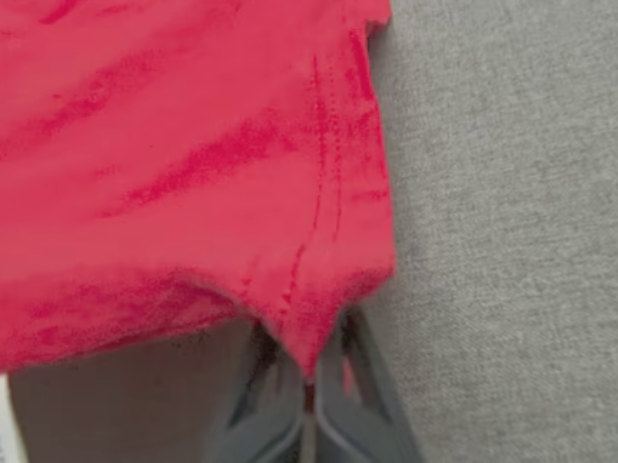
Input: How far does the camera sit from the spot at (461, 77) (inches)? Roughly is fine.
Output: Approx. 8 inches.
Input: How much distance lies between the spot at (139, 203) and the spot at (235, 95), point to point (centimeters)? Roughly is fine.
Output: Approx. 5 centimeters.
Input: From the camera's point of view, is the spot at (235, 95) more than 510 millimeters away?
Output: No.
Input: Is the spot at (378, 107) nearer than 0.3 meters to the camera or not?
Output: Yes.
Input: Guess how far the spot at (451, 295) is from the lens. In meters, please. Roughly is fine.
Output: Approx. 0.16 meters.
